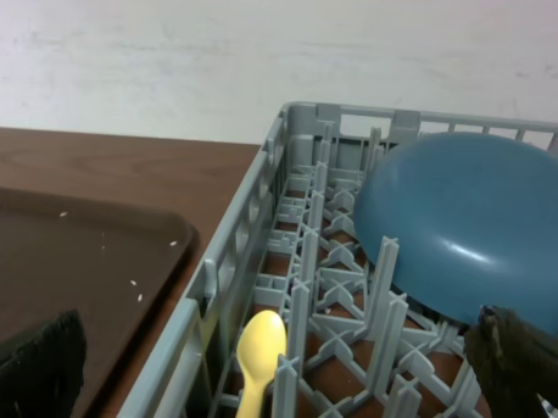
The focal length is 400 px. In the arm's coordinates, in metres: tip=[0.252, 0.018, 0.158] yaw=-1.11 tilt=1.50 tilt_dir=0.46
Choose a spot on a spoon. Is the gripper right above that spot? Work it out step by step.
Spoon: at (257, 357)
Where the gripper would land: below the picture
Offset right in the picture ~ -0.008 m
Offset up in the picture ~ 0.105 m
Picture right, in the arm's axes = (cos(yaw), sin(yaw)) = (cos(-1.11), sin(-1.11)) = (0.445, -0.896)
Picture up, in the arm's axes = (-sin(yaw), cos(yaw)) = (0.896, 0.445)
Move = offset right * picture right + offset up * picture up = -0.008 * (0.445, -0.896) + 0.105 * (0.896, 0.445) = (0.091, 0.054) m
Goal = tip + move = (0.252, 0.018) + (0.091, 0.054) = (0.343, 0.072) m
Length of the move = sqrt(0.091**2 + 0.054**2) = 0.106 m
Lined up (within 0.02 m)? 0.106 >= 0.02, so no
